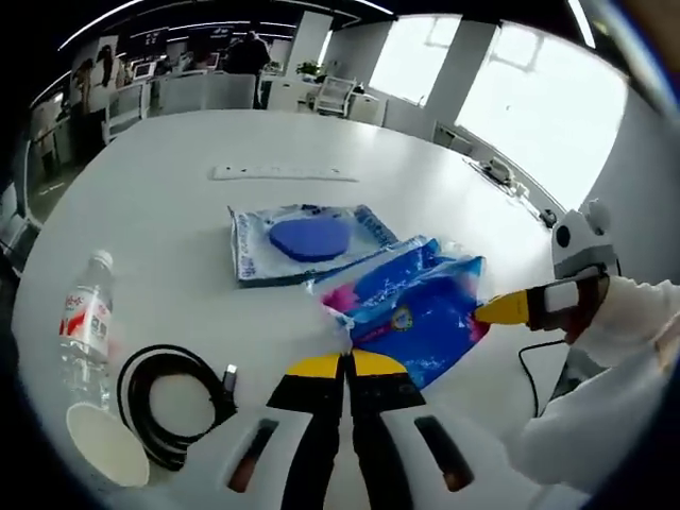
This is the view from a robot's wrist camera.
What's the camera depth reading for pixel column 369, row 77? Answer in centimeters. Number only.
342.4
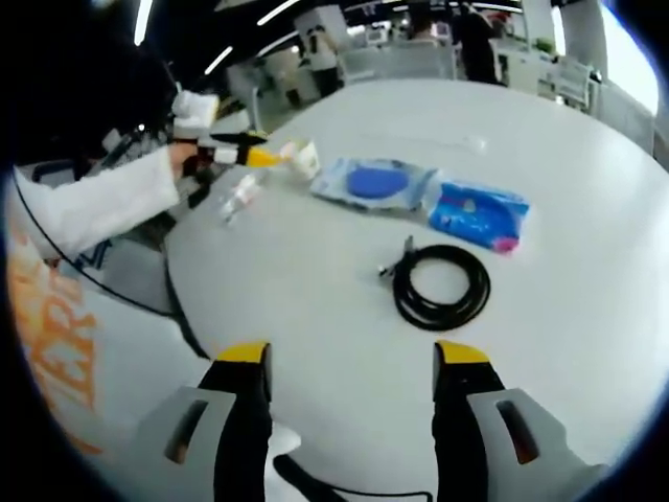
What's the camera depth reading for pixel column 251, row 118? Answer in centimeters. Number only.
141.1
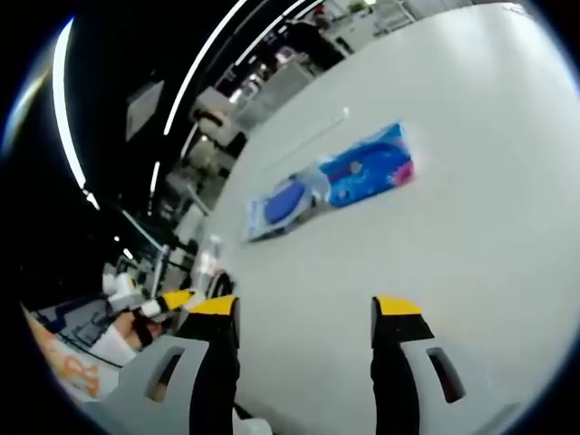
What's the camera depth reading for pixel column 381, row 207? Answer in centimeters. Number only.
20.7
